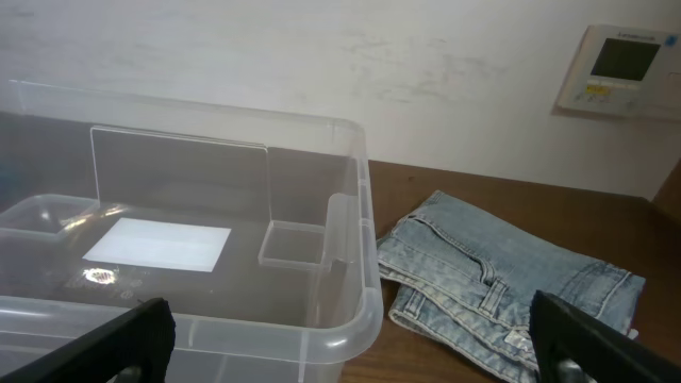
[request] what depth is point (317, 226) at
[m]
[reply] Close to 0.421 m.
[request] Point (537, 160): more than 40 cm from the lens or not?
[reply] yep
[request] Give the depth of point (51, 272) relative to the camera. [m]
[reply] I'd say 0.312 m.
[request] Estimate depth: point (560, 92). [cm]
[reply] Point (560, 92) sits about 56.5 cm away.
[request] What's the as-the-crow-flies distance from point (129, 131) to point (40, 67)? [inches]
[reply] About 16.0 in apart.
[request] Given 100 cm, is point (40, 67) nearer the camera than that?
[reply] yep
